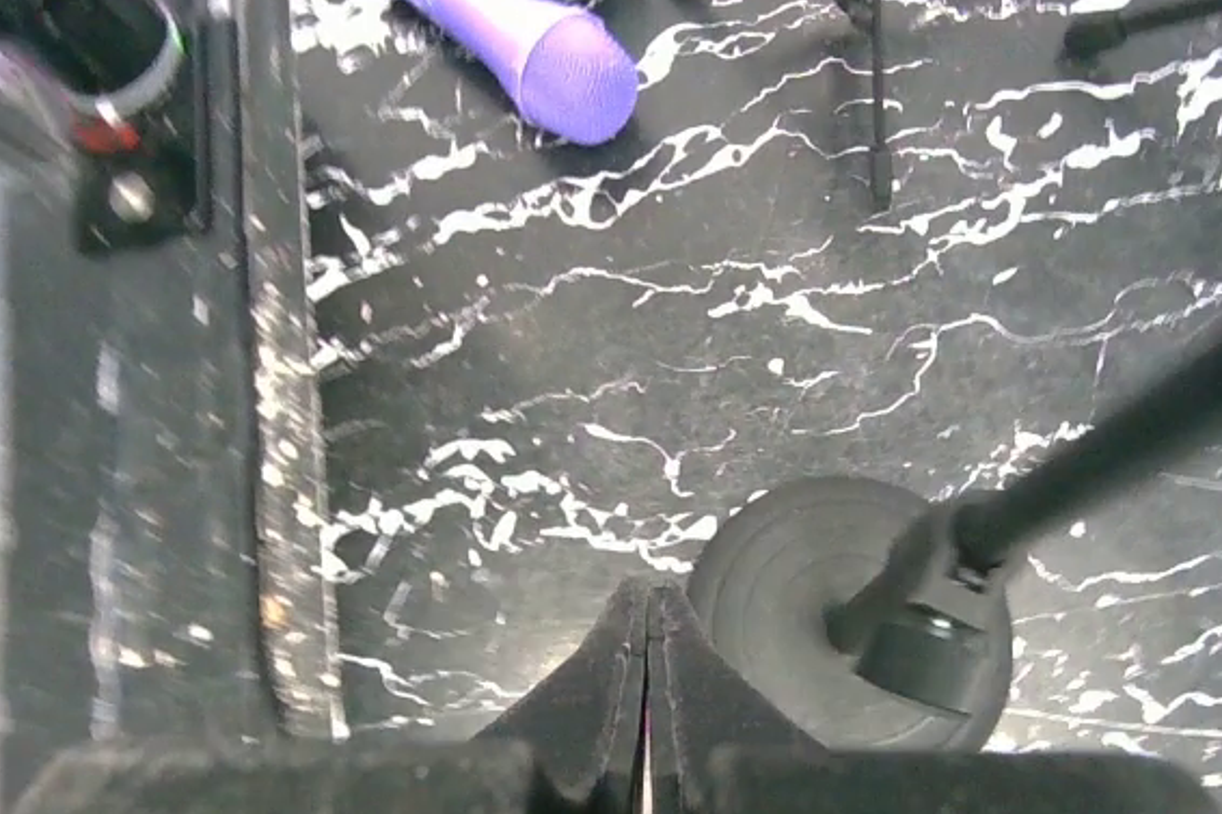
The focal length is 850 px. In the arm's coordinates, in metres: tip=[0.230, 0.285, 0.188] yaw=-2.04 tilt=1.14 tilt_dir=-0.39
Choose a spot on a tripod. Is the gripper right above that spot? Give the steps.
Tripod: pixel (1100, 33)
Going straight down, the gripper lands at: (729, 667)
Error right in the image ≈ 0.159 m
Error up in the image ≈ 0.253 m
Image right, in the arm's axes = (cos(yaw), sin(yaw)) = (cos(-2.04), sin(-2.04)) = (-0.452, -0.892)
Image up, in the arm's axes = (-sin(yaw), cos(yaw)) = (0.892, -0.452)
Move = error right * image right + error up * image up = 0.159 * (-0.452, -0.892) + 0.253 * (0.892, -0.452) = (0.154, -0.256) m
New position = tip + move = (0.230, 0.285) + (0.154, -0.256) = (0.384, 0.029) m
Length of the move = sqrt(0.154^2 + (-0.256)^2) = 0.299 m
Lined up (within 0.02 m)? 0.299 >= 0.02, so no
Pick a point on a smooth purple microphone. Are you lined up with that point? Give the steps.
Smooth purple microphone: pixel (566, 76)
Going straight down, the gripper lands at: (729, 667)
Error right in the image ≈ -0.056 m
Error up in the image ≈ 0.228 m
Image right, in the arm's axes = (cos(yaw), sin(yaw)) = (cos(-2.04), sin(-2.04)) = (-0.452, -0.892)
Image up, in the arm's axes = (-sin(yaw), cos(yaw)) = (0.892, -0.452)
Move = error right * image right + error up * image up = -0.056 * (-0.452, -0.892) + 0.228 * (0.892, -0.452) = (0.229, -0.053) m
New position = tip + move = (0.230, 0.285) + (0.229, -0.053) = (0.459, 0.232) m
Length of the move = sqrt(0.229^2 + (-0.053)^2) = 0.235 m
Lined up (within 0.02 m)? 0.235 >= 0.02, so no
